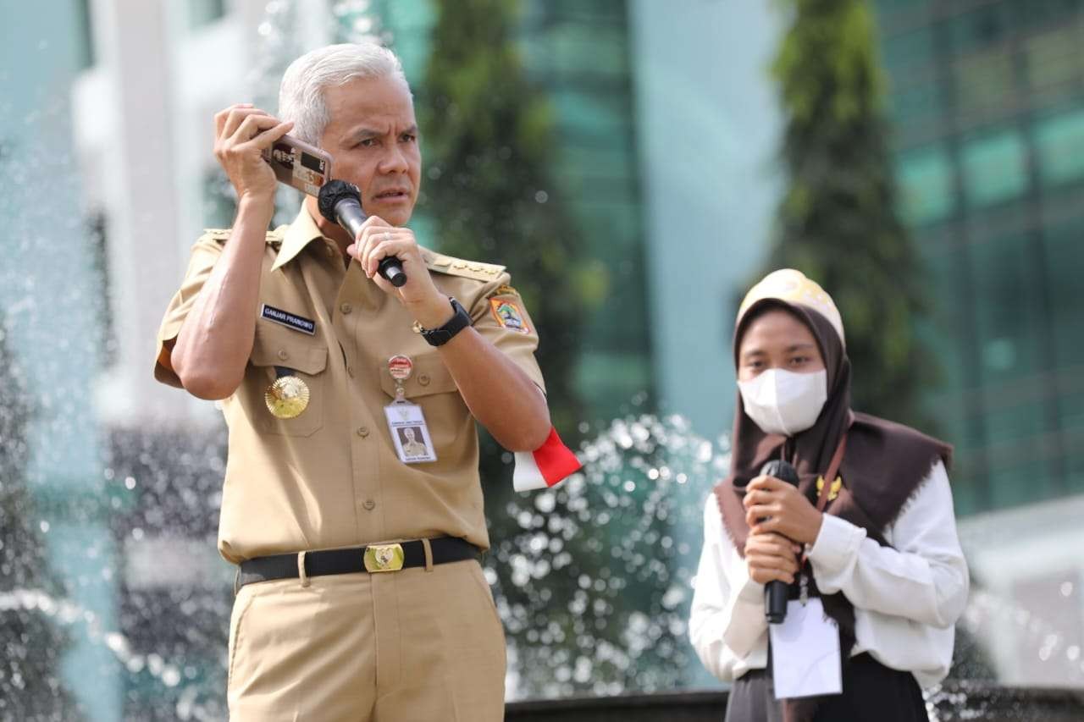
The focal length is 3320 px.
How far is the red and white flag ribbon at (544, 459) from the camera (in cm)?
502.3
